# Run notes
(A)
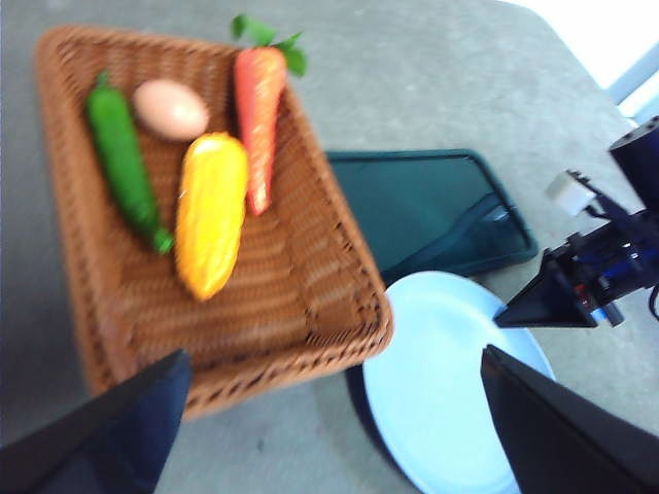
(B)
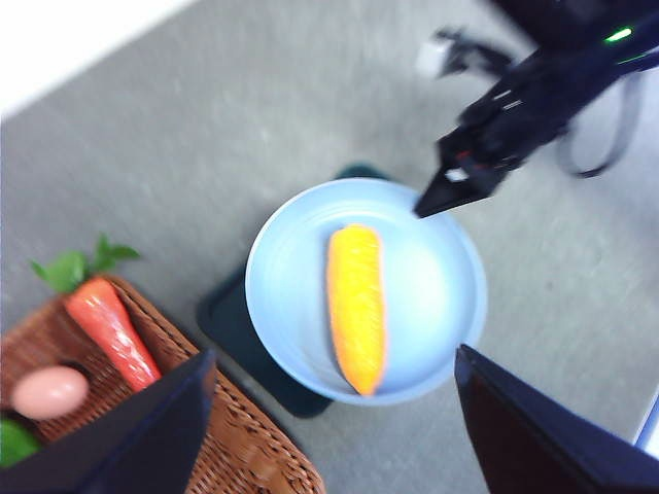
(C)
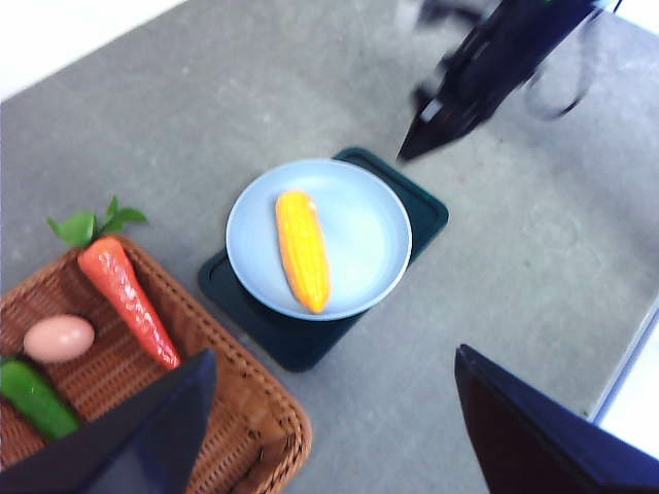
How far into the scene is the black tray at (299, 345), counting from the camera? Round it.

Roughly 47 cm.

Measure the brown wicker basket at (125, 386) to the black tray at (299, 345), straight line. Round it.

Roughly 17 cm.

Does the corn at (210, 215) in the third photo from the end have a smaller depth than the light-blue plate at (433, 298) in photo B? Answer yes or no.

Yes.

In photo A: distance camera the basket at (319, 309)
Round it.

Roughly 37 cm.

